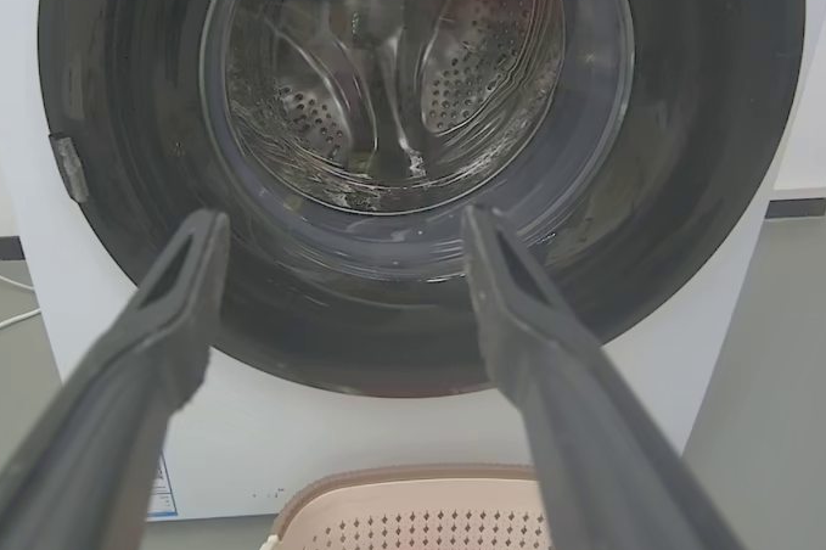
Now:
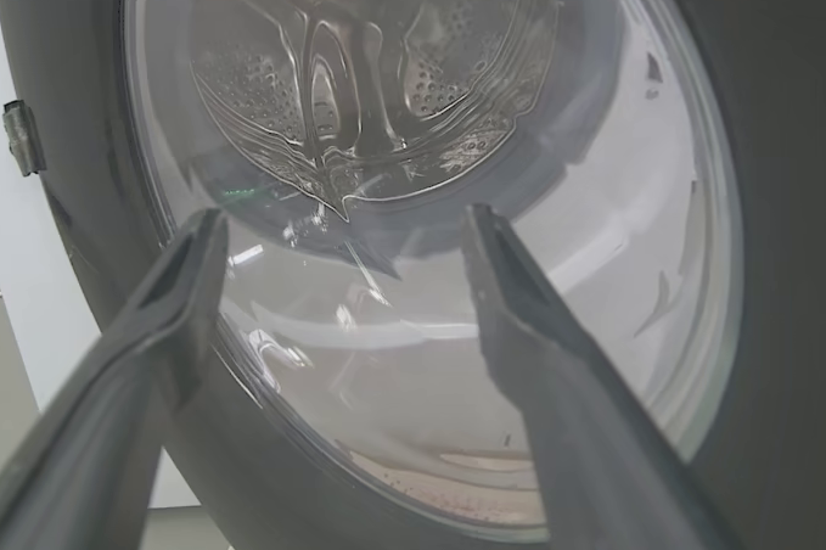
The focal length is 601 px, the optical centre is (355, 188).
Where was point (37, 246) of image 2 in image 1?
[72, 265]
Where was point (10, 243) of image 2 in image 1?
[47, 263]
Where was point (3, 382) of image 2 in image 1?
[34, 399]
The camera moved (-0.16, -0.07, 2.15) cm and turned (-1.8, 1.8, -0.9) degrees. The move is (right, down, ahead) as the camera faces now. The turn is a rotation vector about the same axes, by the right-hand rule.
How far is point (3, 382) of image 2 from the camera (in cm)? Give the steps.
In image 1: (34, 399)
Lens distortion: small
Without the rotation = (34, 399) rotated by (1.8, -1.8, 0.9) degrees = (10, 376)
Shift in x = 10 - 3 = 7 px, too small to triangulate
Estimated depth ≈ 79.2 cm
